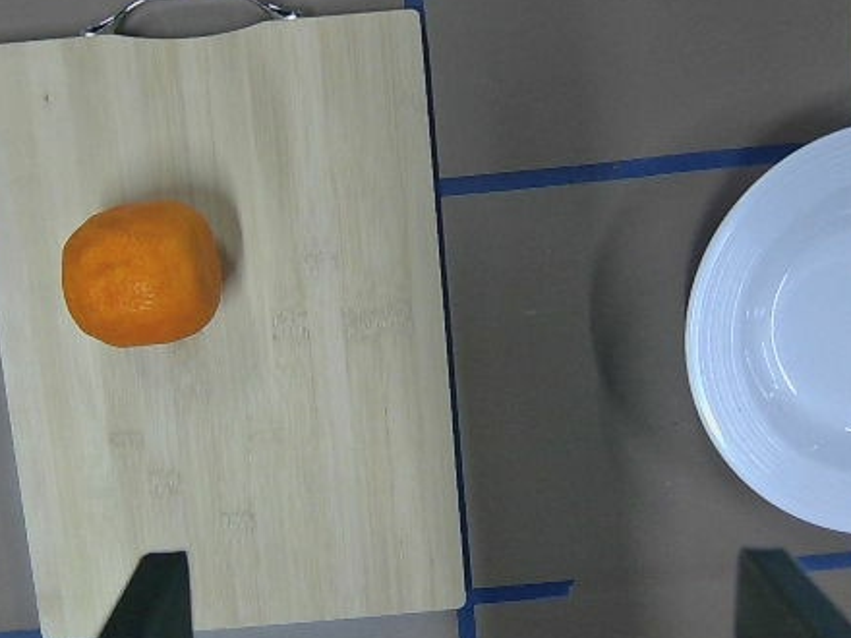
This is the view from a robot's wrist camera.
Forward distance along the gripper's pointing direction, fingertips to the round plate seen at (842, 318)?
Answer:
13.3 inches
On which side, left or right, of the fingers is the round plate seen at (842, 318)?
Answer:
Right
